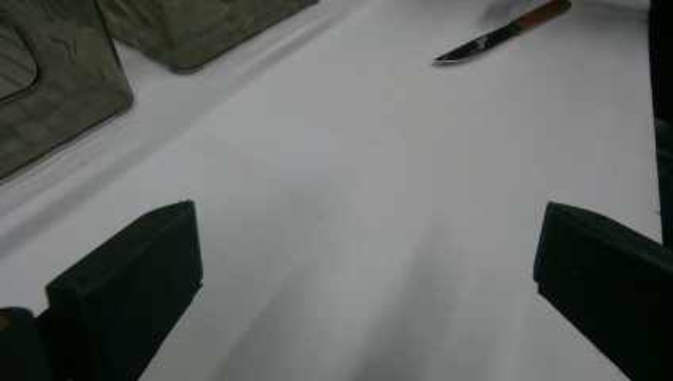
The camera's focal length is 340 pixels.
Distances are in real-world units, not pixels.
1. Determine the distance from point (37,40) to point (316,40).
The distance is about 6.3 inches.
2. Can you tell me whether point (148,150) or point (227,272) is closer to the camera?
Point (227,272), I think.
3. Hey, which is nearer the camera, point (129,34) or point (596,16)?
The nearer one is point (129,34).
